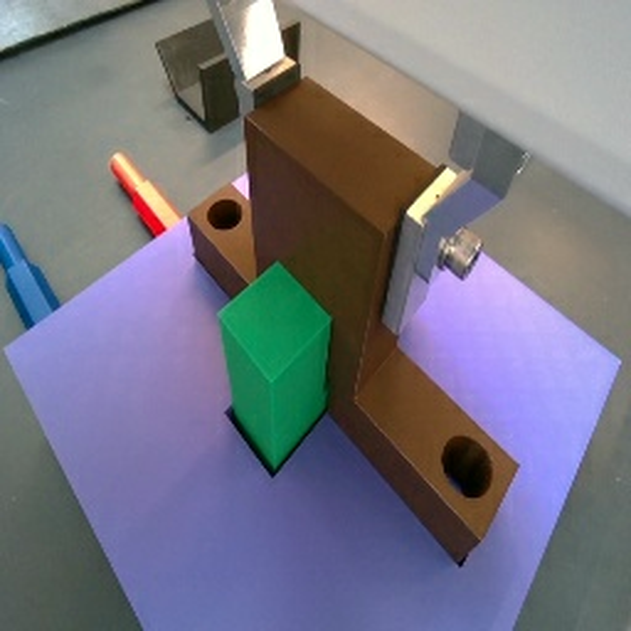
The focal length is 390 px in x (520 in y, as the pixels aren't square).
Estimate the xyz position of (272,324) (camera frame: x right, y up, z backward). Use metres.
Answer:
(-0.013, -0.002, -0.140)

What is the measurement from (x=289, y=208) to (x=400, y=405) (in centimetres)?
8.0

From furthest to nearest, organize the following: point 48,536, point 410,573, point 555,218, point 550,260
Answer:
point 555,218 → point 550,260 → point 48,536 → point 410,573

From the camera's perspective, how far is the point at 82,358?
0.192 metres

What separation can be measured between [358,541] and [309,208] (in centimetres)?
10.3

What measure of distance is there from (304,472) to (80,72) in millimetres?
433

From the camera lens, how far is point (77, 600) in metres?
0.191

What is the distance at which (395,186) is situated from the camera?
0.121 m

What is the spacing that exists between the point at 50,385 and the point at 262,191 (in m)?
0.128

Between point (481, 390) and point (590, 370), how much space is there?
63mm

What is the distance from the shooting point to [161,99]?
0.402 metres

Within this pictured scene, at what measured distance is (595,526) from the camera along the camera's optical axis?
0.718 feet

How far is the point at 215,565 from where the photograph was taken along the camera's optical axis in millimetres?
151

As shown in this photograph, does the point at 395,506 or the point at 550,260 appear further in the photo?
the point at 550,260

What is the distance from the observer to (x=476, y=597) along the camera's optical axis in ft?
0.493

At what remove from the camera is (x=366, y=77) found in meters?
0.443

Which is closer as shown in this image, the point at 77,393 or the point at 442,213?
the point at 442,213

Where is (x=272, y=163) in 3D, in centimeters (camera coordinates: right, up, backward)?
(-1.3, 4.1, -13.6)

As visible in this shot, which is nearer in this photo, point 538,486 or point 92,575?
point 538,486

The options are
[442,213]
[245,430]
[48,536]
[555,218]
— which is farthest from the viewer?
[555,218]

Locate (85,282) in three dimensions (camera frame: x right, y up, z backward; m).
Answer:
(-0.165, 0.020, -0.284)

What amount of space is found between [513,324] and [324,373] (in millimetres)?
121

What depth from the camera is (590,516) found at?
221 mm
